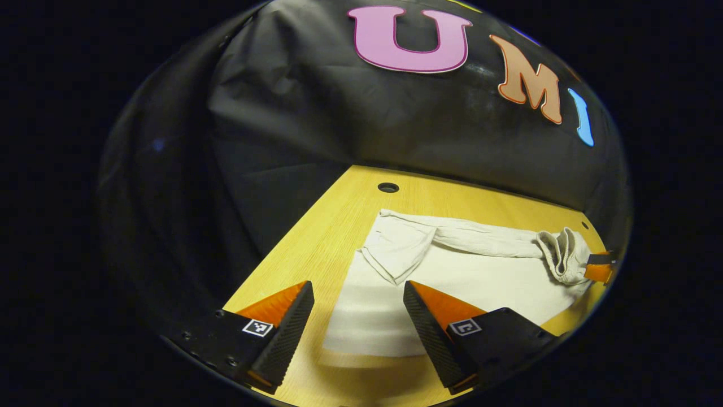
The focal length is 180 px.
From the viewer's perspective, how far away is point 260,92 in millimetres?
359

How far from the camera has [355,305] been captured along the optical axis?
16.9 centimetres

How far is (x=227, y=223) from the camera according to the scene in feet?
1.42

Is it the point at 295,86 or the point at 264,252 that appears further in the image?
the point at 264,252

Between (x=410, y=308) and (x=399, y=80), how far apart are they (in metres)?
0.50

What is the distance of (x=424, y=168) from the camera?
50.0cm

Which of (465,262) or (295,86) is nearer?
(465,262)

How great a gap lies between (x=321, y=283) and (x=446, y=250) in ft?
0.61

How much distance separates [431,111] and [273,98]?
1.441 feet

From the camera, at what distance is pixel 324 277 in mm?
202

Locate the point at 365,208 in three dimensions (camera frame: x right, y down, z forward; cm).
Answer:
(0.7, 0.3, 34.9)

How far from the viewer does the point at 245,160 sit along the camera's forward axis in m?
0.45

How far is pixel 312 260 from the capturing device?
22.5cm

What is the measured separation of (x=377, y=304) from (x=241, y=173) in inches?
21.16

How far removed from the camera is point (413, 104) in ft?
1.24

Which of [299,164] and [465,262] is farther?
[299,164]

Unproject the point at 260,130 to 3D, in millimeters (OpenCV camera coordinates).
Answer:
(-292, -247, 418)

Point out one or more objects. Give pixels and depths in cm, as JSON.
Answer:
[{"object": "yellow wood-grain table", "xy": [338, 226], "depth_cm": 29.6}]
